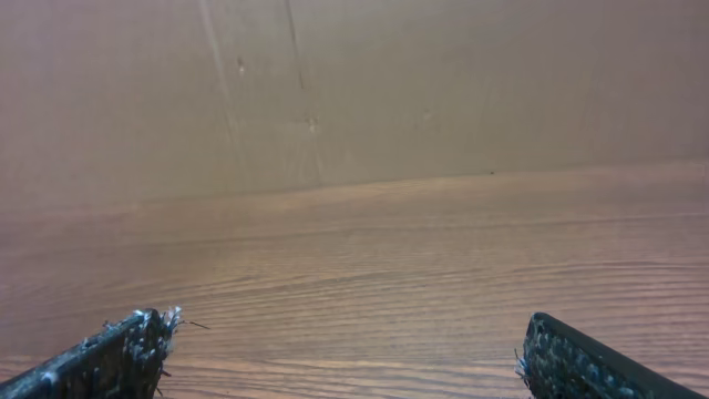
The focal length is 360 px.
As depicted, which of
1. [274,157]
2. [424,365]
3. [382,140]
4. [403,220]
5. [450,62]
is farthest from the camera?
[274,157]

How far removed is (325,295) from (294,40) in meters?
0.397

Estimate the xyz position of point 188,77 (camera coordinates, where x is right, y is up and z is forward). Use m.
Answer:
(-0.277, 0.205, 0.608)

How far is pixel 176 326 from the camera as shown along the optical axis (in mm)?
377

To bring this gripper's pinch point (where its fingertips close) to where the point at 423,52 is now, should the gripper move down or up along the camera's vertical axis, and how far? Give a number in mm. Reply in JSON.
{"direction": "up", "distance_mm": 255}

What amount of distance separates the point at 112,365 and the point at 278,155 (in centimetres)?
58.8

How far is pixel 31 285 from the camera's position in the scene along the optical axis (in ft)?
1.626

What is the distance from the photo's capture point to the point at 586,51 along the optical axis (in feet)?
1.686

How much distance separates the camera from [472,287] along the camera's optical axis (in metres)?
0.366

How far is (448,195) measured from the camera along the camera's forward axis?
1.821ft

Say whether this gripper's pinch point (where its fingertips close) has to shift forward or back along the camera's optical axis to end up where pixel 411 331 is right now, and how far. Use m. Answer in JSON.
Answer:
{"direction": "forward", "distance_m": 0.232}

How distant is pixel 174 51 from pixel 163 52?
21mm

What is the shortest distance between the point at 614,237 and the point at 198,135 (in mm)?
645

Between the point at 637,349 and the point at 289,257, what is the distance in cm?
35.9

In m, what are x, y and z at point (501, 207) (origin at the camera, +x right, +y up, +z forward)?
(0.208, -0.014, 0.497)

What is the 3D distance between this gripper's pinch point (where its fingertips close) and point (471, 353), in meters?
0.245

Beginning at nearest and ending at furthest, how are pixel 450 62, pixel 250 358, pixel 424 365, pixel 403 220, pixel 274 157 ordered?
pixel 424 365 → pixel 250 358 → pixel 403 220 → pixel 450 62 → pixel 274 157

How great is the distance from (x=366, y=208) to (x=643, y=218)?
1.156ft

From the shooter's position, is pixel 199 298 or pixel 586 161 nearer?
pixel 199 298

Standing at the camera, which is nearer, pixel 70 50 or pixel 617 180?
pixel 617 180

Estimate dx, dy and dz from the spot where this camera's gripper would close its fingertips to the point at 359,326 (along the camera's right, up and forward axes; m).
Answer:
(0.008, -0.088, 0.247)

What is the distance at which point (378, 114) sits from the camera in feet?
1.942

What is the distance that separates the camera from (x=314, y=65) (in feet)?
1.883

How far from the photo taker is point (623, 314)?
309 millimetres

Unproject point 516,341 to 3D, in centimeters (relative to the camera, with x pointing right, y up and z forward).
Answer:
(13.9, -12.1, 30.0)

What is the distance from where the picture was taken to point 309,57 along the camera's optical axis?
0.569 meters
